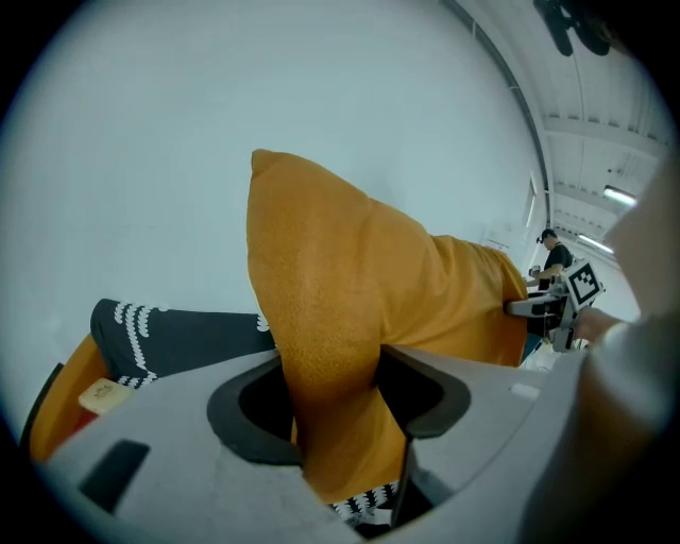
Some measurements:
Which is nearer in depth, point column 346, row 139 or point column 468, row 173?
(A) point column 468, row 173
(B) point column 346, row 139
B
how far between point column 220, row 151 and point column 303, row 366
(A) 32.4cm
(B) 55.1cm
B
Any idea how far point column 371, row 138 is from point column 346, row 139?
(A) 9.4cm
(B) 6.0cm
A
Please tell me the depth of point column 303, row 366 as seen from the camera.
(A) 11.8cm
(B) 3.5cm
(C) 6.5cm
C
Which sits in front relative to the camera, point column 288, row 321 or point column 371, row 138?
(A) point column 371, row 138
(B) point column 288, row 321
B
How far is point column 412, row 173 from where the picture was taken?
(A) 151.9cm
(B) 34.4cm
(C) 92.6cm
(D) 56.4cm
D
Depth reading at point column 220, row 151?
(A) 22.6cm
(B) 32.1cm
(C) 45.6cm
B
